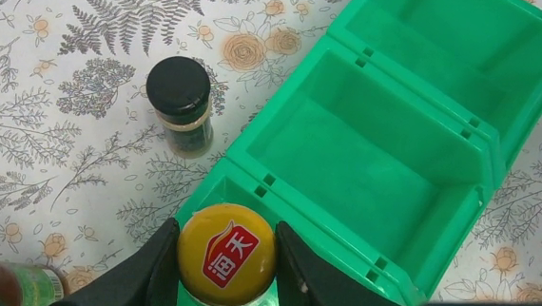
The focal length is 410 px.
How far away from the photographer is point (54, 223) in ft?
1.053

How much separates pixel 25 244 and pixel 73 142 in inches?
3.72

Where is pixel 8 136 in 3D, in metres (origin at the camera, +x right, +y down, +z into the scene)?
(-0.231, -0.015, 0.339)

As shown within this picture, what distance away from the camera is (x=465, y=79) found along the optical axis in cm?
40.1

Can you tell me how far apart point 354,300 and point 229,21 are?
0.358 m

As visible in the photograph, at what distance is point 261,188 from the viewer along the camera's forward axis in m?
0.272

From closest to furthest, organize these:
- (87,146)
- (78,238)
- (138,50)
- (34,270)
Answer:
(34,270) < (78,238) < (87,146) < (138,50)

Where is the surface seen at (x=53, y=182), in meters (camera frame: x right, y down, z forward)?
(-0.185, 0.025, 0.331)

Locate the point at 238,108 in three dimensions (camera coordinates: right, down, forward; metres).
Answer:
(-0.030, -0.039, 0.370)

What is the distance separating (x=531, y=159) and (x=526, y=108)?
0.061 metres

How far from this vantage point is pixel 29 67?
1.183 ft

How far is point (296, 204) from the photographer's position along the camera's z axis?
0.268 meters

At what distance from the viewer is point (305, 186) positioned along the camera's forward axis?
0.353 m

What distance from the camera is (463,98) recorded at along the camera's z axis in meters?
0.395

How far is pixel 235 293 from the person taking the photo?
122mm

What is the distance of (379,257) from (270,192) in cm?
8.1

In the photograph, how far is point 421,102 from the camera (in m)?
0.302

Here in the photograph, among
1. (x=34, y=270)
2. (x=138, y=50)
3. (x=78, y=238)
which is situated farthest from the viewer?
(x=138, y=50)

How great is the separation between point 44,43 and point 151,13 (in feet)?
0.342

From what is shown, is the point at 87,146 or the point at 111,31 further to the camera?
the point at 111,31

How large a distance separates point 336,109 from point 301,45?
0.077 meters
